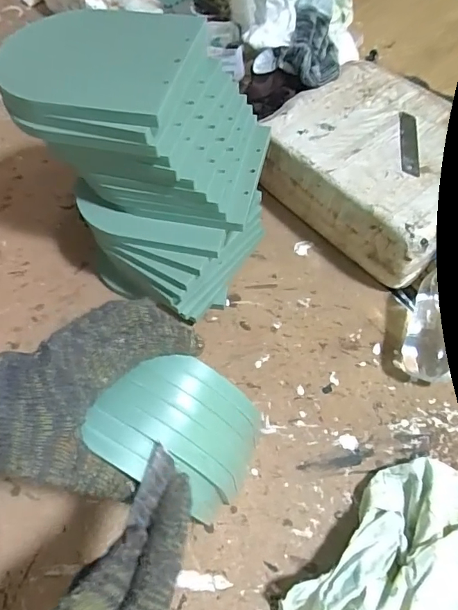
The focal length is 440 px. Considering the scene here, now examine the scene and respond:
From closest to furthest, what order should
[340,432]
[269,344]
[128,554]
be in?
1. [128,554]
2. [340,432]
3. [269,344]

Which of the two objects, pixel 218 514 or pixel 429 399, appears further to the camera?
pixel 429 399

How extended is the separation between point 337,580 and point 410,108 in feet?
1.645

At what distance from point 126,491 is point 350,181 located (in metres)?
0.376

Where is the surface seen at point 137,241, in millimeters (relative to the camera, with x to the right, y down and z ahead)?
(-92, -64, 446)

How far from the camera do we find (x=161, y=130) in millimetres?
360

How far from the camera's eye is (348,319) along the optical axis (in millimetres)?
509

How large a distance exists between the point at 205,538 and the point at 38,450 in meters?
0.209

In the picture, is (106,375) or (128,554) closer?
(128,554)

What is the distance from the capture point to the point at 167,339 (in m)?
0.290

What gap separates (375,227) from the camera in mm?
468

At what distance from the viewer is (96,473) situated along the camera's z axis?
26.7cm

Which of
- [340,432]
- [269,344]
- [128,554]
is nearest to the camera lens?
[128,554]

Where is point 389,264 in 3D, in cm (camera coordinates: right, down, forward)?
(17.7, -4.5, 48.6)

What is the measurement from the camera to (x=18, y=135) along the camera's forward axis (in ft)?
2.336

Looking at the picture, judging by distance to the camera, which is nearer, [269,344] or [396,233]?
[396,233]

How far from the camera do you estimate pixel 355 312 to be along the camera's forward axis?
51.5cm

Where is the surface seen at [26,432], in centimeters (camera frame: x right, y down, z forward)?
(-11.9, 7.5, 25.9)

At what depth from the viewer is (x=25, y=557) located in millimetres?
394

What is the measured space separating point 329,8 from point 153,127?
34.3cm

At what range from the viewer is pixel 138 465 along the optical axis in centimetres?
27.3

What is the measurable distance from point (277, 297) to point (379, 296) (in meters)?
0.122

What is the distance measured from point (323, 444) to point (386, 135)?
0.351 m
